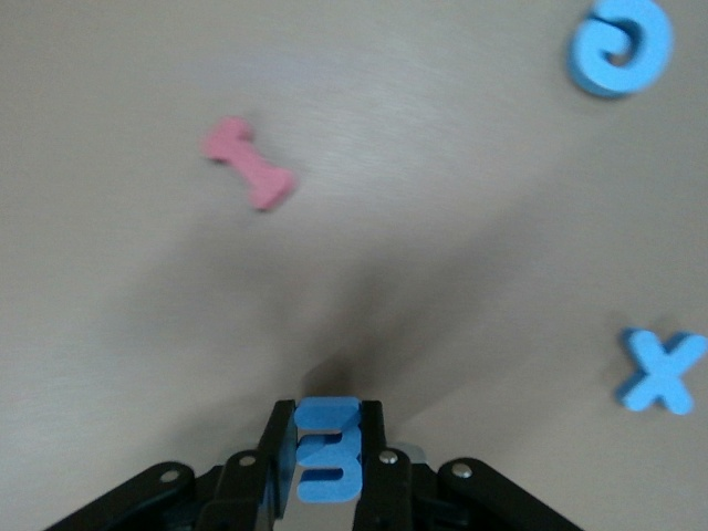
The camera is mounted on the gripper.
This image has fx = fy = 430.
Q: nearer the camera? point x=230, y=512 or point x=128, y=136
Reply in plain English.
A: For point x=230, y=512 versus point x=128, y=136, closer to the camera is point x=230, y=512.
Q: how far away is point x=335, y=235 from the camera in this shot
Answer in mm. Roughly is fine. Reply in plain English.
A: Along the camera's viewing axis, point x=335, y=235 is 154 millimetres out.
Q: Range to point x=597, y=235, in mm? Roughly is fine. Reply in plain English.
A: Looking through the camera, point x=597, y=235 is about 156 millimetres away.
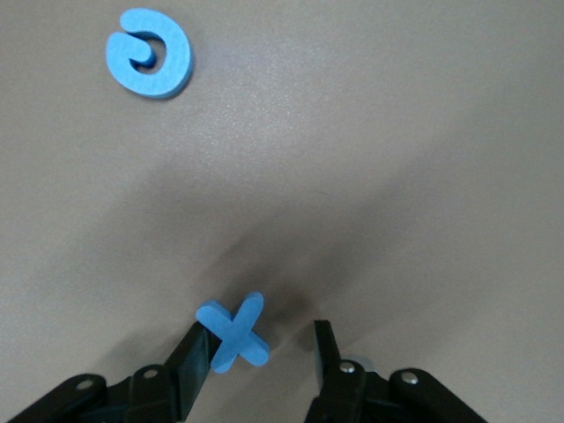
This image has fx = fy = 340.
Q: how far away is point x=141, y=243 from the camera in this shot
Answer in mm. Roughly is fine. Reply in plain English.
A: Along the camera's viewing axis, point x=141, y=243 is 142 millimetres out.
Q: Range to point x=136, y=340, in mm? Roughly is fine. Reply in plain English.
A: Looking through the camera, point x=136, y=340 is about 147 millimetres away.
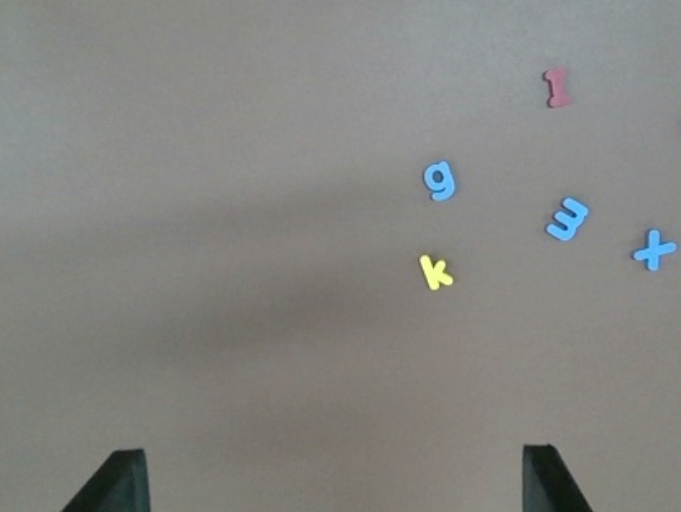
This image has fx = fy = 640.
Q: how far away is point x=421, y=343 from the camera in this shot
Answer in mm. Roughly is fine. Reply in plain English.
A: Along the camera's viewing axis, point x=421, y=343 is 600 millimetres out.
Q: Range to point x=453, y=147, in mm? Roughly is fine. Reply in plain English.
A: Looking through the camera, point x=453, y=147 is about 557 millimetres away.
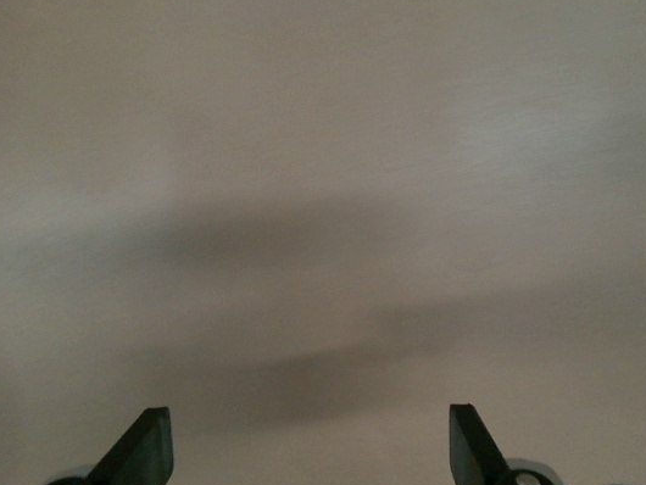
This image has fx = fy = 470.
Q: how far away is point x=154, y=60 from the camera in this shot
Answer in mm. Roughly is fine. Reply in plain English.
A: Along the camera's viewing axis, point x=154, y=60 is 238 millimetres out.
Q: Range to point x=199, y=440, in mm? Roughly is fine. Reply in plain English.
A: Looking through the camera, point x=199, y=440 is about 255 millimetres away.
